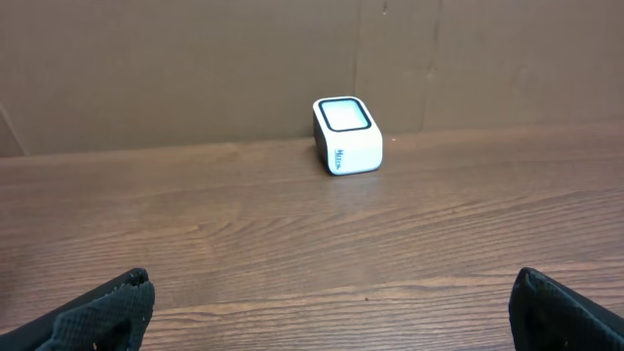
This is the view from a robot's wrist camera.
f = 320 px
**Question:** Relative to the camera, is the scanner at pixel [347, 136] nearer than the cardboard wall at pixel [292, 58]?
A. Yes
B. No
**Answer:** A.

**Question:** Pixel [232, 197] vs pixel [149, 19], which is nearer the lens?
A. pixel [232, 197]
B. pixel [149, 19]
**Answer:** A.

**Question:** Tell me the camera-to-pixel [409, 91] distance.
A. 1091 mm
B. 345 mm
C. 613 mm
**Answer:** C.

